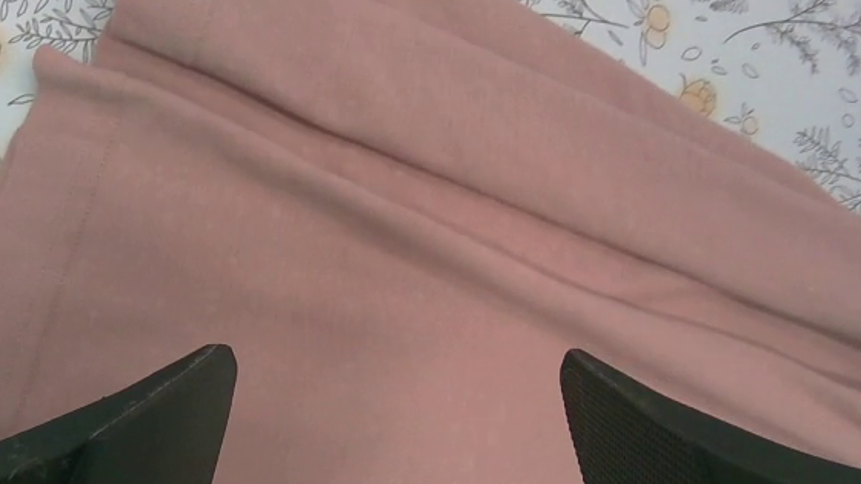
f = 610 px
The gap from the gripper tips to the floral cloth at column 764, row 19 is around 239 mm.
